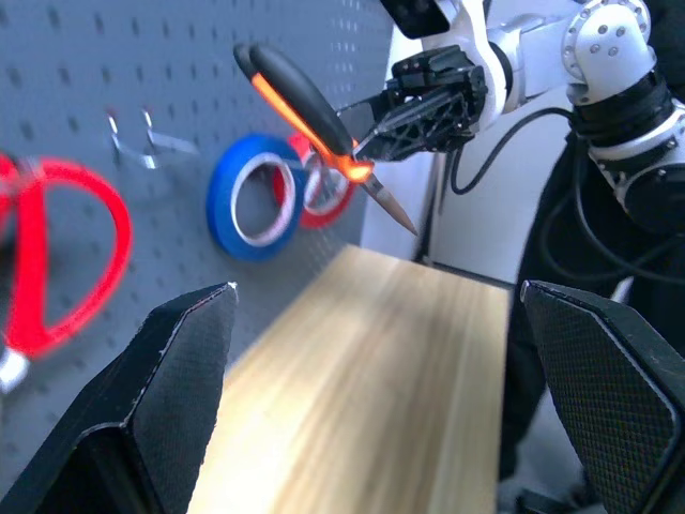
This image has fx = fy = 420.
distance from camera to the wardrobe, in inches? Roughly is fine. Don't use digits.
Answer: not in the image
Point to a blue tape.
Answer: column 254, row 198
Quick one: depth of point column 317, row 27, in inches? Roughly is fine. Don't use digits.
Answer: eighteen inches
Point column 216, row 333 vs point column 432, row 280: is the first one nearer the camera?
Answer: yes
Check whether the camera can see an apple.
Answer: no
